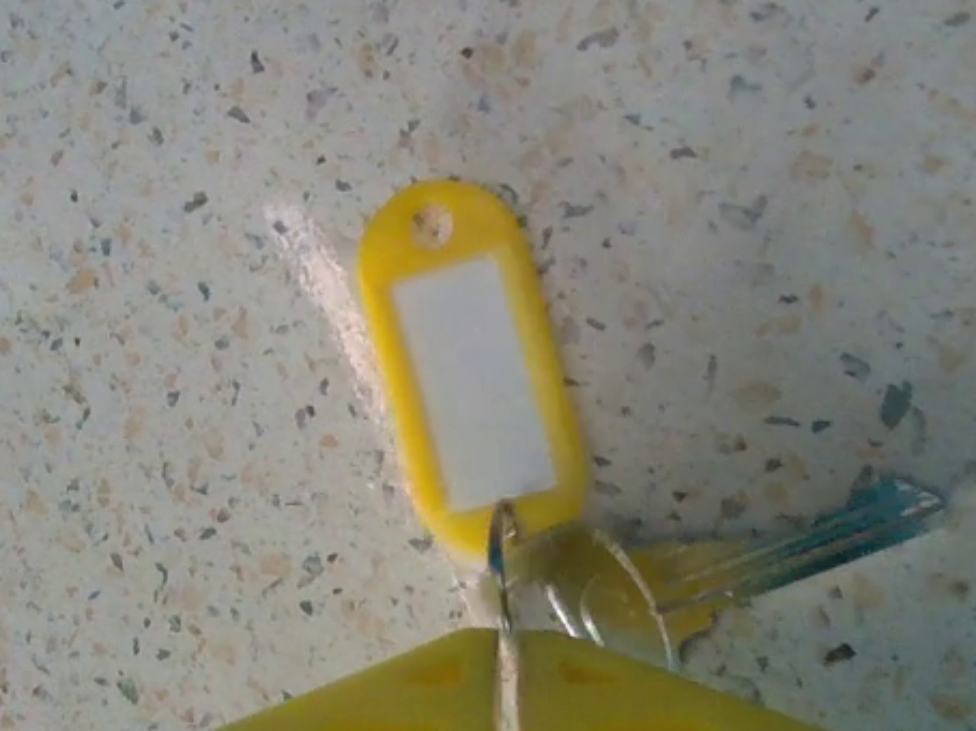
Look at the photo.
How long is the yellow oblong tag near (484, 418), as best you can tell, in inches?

1.7 inches.

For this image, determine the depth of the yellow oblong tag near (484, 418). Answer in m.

0.109 meters.

